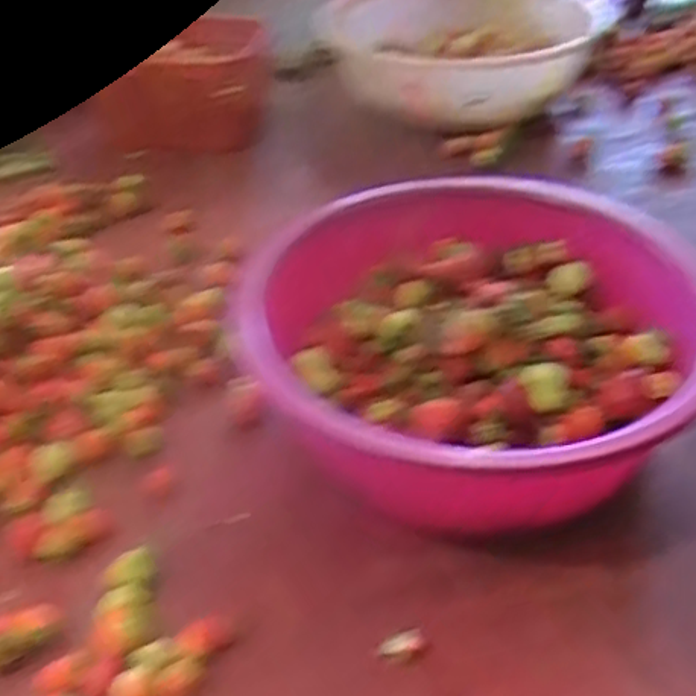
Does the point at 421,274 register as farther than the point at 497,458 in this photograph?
Yes

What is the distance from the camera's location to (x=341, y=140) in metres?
1.030

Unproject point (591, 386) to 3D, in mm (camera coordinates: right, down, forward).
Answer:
(174, 28, 614)

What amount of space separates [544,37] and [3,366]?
0.780 m

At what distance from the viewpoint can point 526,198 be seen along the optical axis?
680 mm

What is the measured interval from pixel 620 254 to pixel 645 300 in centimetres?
4.0

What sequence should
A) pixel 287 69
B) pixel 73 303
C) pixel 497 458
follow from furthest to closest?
1. pixel 287 69
2. pixel 73 303
3. pixel 497 458

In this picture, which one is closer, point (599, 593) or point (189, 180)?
point (599, 593)

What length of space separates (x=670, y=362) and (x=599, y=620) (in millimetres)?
194

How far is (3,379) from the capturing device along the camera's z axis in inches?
25.50

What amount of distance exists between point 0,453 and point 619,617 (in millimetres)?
433

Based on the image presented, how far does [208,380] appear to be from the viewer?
0.699 meters

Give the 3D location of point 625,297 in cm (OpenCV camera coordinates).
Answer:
(21.1, -3.9, 65.8)

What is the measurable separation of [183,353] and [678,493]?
1.324ft

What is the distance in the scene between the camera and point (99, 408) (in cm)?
66.2

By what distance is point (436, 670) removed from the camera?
1.668 ft

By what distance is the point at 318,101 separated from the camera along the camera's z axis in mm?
1079

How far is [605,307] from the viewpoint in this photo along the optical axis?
0.678 meters

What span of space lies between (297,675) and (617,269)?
377 mm

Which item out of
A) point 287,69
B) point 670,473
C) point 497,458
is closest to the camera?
point 497,458

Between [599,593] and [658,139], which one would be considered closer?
[599,593]

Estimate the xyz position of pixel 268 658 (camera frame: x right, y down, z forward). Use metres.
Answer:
(-0.049, 0.190, 0.529)

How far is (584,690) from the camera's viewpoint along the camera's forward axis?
49.7cm
